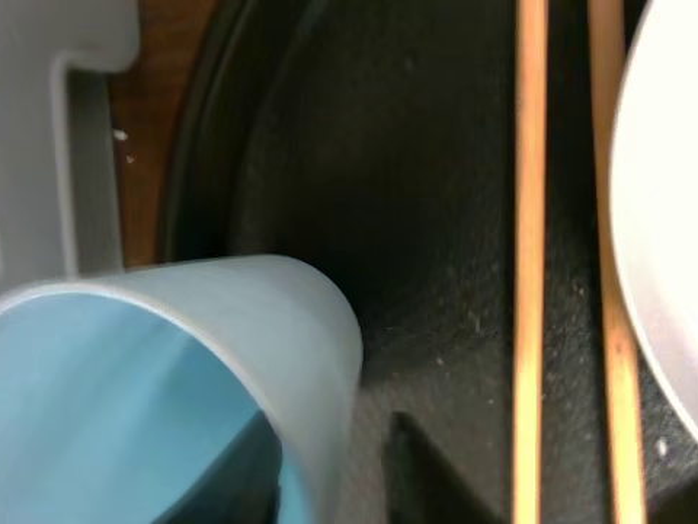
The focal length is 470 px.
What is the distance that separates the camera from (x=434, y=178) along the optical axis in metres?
0.14

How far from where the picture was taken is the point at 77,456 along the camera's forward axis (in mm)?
114

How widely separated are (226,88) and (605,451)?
150mm

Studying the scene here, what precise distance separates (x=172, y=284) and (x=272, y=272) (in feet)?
0.13

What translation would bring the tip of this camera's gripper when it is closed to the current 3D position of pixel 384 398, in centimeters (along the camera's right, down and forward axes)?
(1.5, 0.9, 5.7)

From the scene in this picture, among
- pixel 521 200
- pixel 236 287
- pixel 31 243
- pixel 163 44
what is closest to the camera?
pixel 236 287

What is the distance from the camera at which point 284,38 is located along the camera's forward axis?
5.70 inches

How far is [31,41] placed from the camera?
14.2cm

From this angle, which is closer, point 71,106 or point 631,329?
point 631,329

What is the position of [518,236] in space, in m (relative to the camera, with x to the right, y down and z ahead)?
(0.044, -0.007, 0.124)

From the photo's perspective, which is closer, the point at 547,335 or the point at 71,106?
the point at 547,335

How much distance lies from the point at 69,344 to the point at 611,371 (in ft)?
0.43

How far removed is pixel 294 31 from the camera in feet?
0.47

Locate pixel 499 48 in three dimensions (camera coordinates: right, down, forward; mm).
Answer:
(39, -55, 123)

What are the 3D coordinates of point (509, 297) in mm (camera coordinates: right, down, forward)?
(44, 10, 131)

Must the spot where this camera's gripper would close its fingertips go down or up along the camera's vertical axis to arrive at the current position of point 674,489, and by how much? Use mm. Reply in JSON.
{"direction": "down", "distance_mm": 23}

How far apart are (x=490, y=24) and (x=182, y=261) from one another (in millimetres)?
118

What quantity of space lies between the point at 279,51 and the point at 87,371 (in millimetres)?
108

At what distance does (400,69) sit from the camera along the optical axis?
0.441 ft

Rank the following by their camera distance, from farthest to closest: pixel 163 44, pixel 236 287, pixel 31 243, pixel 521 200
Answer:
pixel 163 44
pixel 31 243
pixel 521 200
pixel 236 287

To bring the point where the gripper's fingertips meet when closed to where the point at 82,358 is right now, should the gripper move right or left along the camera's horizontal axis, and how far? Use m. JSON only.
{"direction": "left", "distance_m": 0.062}

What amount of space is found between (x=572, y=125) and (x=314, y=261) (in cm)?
8.3

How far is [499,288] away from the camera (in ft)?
0.43

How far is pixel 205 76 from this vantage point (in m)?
0.14

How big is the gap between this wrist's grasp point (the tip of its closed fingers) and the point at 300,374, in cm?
1.4

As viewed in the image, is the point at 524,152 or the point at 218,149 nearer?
the point at 524,152

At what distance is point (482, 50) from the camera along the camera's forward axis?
0.12 m
